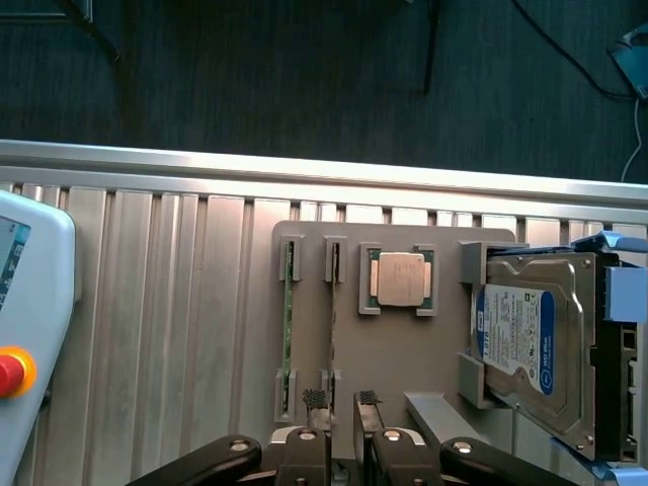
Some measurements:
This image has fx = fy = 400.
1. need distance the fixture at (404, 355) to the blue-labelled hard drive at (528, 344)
Roughly 0.111 metres in a straight line.
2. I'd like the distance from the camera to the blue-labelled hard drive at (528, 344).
0.245 metres from the camera.
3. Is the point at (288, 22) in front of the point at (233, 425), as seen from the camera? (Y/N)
N
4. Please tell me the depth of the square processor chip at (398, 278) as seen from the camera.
Somewhere near 0.324 metres.
